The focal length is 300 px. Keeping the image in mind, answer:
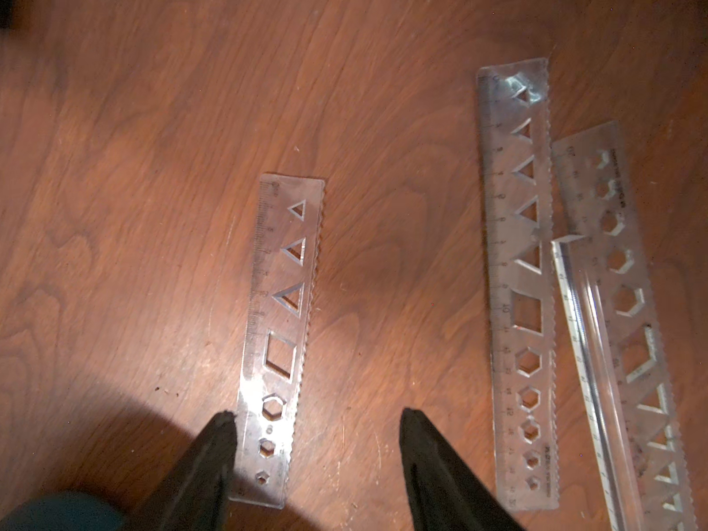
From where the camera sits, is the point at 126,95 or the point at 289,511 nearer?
the point at 126,95

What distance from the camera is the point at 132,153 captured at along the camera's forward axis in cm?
12.9

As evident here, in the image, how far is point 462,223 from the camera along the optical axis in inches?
5.93

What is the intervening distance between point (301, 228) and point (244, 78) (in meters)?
0.068

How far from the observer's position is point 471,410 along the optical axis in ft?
0.536

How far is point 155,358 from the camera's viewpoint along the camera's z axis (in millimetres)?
141

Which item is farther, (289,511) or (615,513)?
(615,513)

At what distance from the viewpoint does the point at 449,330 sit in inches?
6.16

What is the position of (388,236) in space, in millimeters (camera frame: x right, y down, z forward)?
(16, -13, 147)

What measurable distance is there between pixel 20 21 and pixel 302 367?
0.645 feet

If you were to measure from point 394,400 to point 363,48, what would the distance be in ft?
0.523

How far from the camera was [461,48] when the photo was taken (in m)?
0.140

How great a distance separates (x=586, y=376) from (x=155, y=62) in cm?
25.5

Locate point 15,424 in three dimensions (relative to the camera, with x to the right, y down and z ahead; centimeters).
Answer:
(-17.6, 7.7, 13.7)

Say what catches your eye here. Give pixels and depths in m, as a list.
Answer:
- short ruler [281,339]: 0.147 m

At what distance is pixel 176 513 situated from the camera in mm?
57

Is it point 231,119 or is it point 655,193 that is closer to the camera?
point 231,119

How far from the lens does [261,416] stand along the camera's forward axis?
15.1 centimetres
